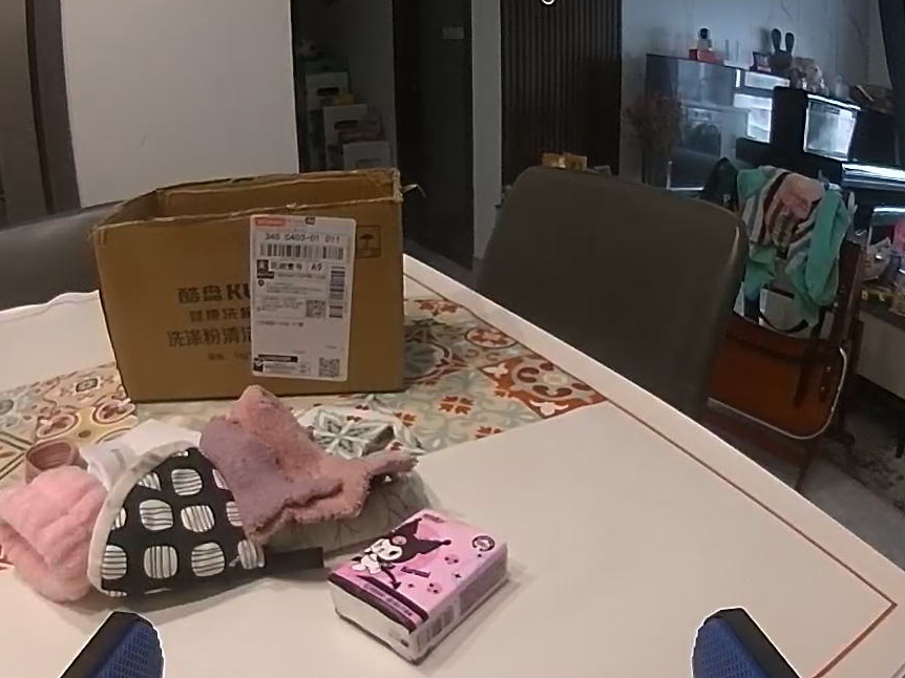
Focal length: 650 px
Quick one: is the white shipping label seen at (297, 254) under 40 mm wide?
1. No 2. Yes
1.
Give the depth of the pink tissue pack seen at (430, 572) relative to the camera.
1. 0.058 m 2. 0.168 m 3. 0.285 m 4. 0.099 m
3.
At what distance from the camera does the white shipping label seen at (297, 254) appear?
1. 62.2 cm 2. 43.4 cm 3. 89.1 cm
2.
